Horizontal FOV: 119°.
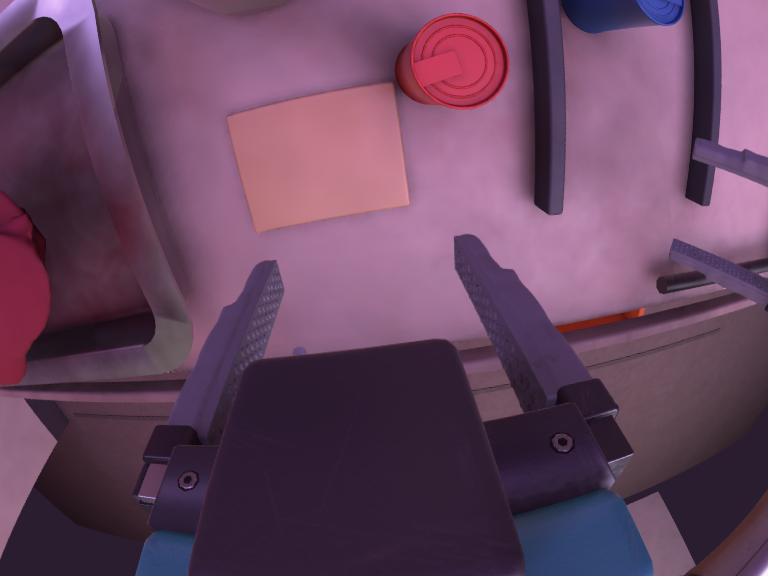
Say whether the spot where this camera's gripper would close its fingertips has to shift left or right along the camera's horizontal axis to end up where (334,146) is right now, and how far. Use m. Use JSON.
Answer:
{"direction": "left", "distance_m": 0.029}

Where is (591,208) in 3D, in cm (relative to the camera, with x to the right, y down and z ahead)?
(19.3, -7.4, 30.1)

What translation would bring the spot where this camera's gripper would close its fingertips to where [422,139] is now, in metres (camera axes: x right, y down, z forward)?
(0.037, -0.103, 0.099)

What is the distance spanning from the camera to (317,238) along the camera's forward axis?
302mm

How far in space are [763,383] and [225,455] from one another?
13.953 ft

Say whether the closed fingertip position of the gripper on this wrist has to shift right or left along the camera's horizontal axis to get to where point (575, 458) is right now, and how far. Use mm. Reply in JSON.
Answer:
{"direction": "right", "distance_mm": 40}

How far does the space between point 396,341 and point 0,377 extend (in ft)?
1.410

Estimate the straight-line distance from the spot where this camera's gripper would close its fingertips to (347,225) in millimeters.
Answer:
138

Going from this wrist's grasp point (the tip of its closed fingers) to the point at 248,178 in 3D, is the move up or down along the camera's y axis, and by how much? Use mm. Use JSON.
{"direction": "up", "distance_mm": 74}

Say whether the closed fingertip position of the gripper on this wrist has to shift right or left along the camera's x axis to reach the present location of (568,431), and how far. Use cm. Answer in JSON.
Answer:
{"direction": "right", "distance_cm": 4.1}

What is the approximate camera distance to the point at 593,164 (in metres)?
0.281

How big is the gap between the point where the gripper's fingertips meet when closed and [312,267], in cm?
15.7

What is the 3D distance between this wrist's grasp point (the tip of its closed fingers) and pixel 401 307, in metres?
0.177

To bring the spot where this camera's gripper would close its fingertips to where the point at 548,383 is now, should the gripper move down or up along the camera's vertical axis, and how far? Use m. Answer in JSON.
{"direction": "down", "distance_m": 0.034}

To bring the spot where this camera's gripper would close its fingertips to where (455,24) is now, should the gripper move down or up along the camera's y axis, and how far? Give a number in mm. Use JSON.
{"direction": "up", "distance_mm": 125}

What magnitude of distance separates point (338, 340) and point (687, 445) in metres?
3.650

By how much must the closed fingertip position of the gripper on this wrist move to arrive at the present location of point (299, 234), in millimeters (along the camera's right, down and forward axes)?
(-62, -33, 131)

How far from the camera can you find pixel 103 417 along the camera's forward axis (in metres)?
1.610

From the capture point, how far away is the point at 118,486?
6.641ft

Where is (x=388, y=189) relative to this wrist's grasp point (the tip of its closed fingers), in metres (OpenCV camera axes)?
(0.011, -0.065, 0.111)
